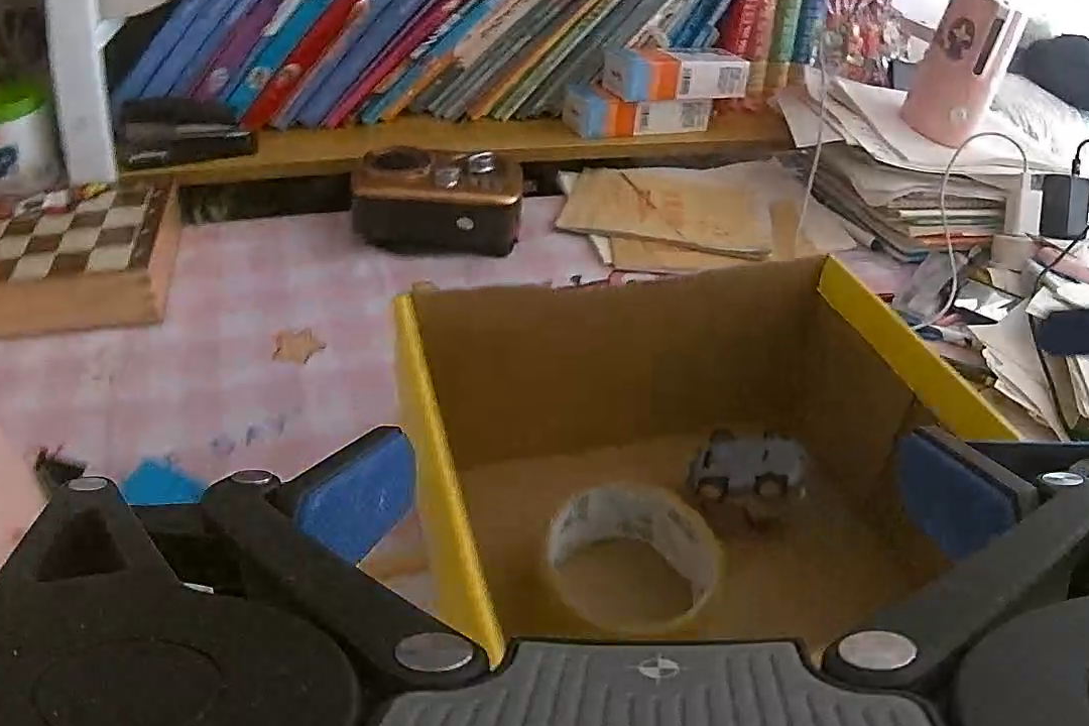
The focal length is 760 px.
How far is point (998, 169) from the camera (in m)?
0.68
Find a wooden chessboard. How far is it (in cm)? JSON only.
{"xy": [34, 295], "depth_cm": 37.7}
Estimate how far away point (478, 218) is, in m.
0.56
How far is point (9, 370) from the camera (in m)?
0.36
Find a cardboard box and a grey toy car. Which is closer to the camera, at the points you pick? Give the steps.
Cardboard box: pixel (633, 73), depth ≈ 70.5 cm
Grey toy car: pixel (734, 464), depth ≈ 36.5 cm
Comparison: 36.5 < 70.5
Closer to the camera: grey toy car
